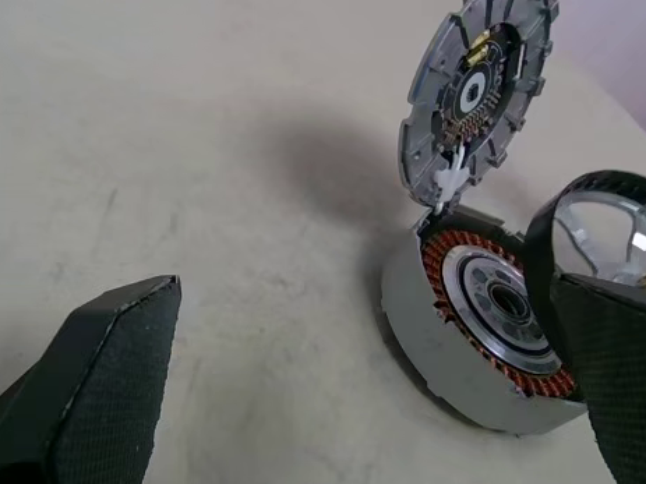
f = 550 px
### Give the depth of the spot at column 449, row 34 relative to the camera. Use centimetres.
Roughly 17.3 cm

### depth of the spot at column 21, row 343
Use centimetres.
Roughly 13.2 cm

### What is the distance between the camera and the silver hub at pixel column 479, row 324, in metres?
Roughly 0.189 m

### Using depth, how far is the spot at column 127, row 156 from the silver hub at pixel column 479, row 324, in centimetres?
Roughly 13.4 cm

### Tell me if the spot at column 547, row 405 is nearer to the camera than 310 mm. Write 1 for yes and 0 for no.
1

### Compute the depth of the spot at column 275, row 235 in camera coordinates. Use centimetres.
Roughly 20.2 cm

